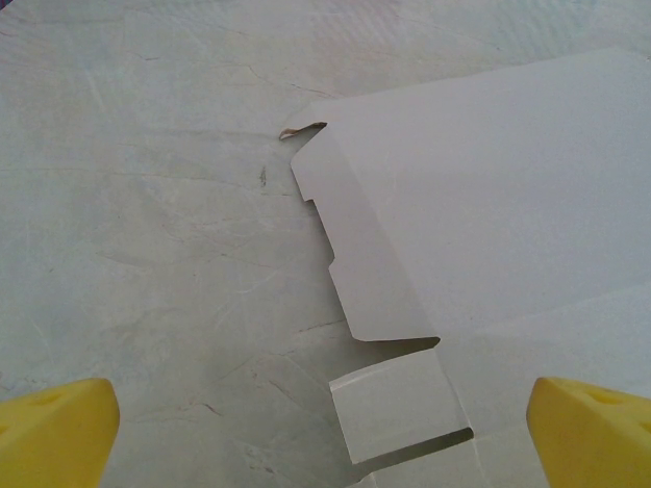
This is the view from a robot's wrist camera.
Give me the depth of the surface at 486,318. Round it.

Around 15cm.

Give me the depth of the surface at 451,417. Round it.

Around 12cm.

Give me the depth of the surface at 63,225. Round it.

Around 18cm.

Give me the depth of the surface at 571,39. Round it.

Around 29cm.

